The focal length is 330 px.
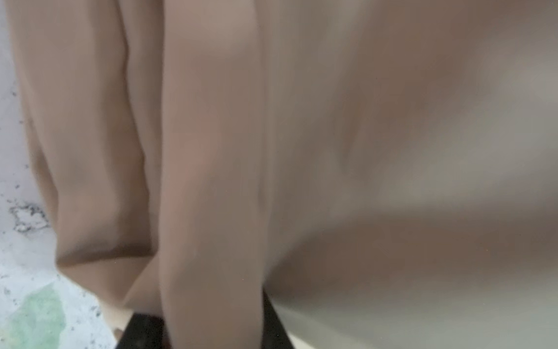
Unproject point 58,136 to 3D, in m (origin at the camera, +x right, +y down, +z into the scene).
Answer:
(-0.056, -0.008, 0.075)

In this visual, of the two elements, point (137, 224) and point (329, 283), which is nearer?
point (137, 224)

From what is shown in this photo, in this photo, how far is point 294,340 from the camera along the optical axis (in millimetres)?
113

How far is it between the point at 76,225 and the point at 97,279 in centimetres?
1.5

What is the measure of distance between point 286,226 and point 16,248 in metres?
0.082

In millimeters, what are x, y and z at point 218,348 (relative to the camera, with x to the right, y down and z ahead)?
(-14, 34, 76)

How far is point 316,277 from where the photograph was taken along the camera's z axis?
0.106 meters

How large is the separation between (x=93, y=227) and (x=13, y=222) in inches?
1.14

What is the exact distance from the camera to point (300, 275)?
0.105 meters

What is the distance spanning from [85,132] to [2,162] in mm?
29

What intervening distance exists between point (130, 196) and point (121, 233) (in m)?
0.010

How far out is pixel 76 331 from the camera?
10.7 centimetres

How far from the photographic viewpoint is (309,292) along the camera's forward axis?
4.20 inches

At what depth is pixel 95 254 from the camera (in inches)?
3.42

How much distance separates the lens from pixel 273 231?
0.098 metres

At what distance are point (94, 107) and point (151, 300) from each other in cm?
4.5

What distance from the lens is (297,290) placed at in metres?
0.106

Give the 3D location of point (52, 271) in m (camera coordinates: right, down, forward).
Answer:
(-0.071, 0.029, 0.097)

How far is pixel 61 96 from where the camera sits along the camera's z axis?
0.071m
